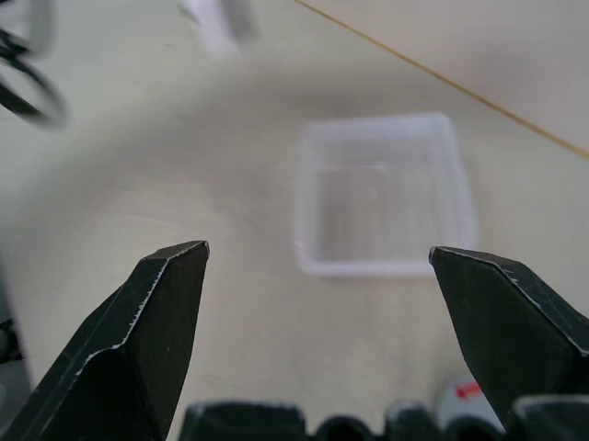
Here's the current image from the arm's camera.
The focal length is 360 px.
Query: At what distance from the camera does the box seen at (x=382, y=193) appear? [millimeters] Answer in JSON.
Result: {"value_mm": 266}
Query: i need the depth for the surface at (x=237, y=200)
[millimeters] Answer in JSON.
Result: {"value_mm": 283}
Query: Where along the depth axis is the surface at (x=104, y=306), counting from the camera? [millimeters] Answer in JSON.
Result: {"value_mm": 64}
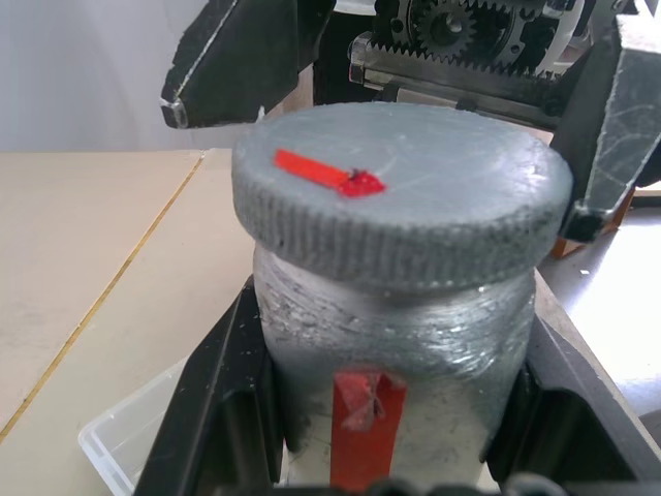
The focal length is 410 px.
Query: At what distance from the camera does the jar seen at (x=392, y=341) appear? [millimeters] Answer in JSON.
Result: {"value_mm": 54}
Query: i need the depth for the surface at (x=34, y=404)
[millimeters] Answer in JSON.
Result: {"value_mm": 254}
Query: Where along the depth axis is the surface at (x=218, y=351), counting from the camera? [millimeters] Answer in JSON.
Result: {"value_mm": 65}
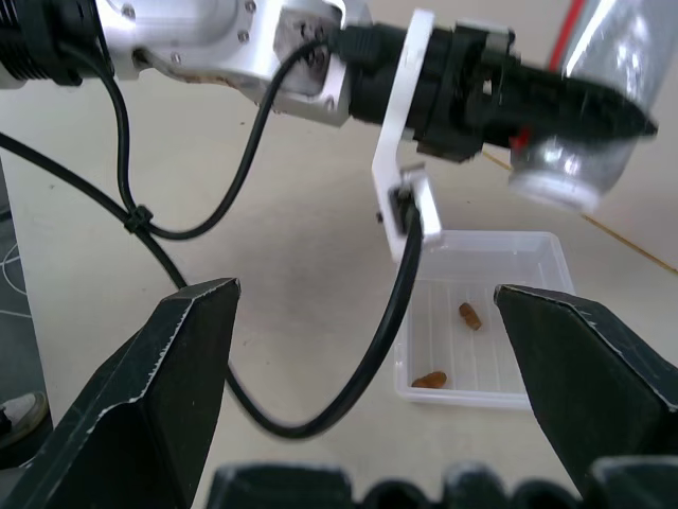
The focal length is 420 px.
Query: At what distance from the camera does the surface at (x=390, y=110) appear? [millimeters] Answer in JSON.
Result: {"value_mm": 186}
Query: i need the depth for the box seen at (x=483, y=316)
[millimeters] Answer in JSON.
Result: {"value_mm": 274}
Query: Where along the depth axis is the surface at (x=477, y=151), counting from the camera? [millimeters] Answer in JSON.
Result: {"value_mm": 202}
